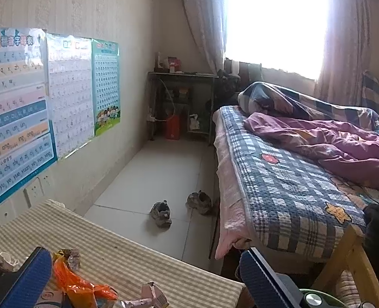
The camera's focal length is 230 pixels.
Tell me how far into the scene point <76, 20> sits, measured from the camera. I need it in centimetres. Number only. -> 91.1
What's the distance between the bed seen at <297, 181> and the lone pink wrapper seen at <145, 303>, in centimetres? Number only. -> 62.2
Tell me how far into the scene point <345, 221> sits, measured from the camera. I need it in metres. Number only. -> 0.522
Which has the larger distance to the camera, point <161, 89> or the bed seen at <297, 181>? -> point <161, 89>
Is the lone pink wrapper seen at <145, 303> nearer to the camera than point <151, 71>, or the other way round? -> lone pink wrapper seen at <145, 303>
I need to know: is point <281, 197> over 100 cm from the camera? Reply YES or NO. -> NO
